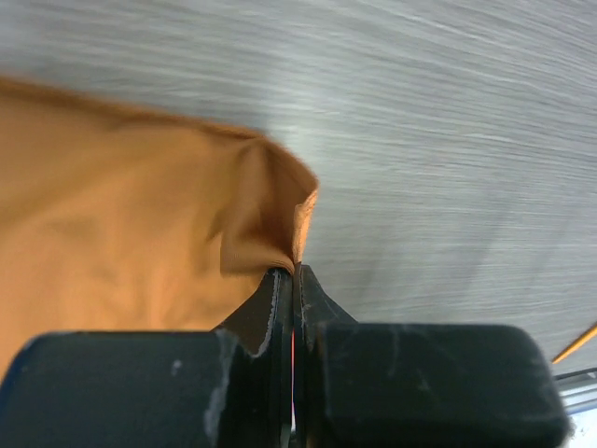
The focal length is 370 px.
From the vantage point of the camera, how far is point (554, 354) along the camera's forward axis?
1.475 feet

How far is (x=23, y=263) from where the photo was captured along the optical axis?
17.3 cm

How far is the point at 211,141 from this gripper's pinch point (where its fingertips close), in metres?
0.078

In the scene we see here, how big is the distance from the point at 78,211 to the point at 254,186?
84mm

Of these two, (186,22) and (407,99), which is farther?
(407,99)

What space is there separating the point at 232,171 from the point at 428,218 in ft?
0.476

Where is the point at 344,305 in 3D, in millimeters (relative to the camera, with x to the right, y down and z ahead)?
(33, 59, 271)

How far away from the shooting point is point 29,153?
154 millimetres

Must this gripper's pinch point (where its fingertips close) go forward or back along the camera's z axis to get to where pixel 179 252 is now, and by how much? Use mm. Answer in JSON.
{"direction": "forward", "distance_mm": 49}

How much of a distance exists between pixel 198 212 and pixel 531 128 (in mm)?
229

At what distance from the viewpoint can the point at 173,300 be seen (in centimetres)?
20.9

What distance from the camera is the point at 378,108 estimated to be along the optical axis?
203mm

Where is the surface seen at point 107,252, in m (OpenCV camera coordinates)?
(-0.097, 0.013, 0.185)

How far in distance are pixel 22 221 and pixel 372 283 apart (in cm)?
21.3

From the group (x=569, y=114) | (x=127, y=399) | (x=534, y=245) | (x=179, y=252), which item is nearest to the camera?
(x=127, y=399)

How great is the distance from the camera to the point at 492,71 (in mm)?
217

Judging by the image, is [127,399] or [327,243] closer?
[127,399]

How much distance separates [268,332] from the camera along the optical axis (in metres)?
0.078

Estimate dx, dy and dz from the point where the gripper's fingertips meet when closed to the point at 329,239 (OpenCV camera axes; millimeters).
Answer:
(23, -10, 86)

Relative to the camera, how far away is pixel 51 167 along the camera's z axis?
16.0 centimetres

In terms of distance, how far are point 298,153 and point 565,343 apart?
45.1 centimetres

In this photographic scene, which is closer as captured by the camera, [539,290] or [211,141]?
[211,141]

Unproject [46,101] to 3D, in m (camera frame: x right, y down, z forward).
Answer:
(-0.104, -0.051, 0.149)

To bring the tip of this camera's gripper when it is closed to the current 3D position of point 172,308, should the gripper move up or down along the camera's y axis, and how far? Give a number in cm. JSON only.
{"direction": "down", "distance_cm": 2.9}

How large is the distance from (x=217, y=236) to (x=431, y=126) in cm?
14.3

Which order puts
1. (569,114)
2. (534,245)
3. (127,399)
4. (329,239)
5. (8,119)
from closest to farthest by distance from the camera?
(127,399), (8,119), (329,239), (569,114), (534,245)

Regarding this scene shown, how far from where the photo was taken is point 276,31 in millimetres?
166
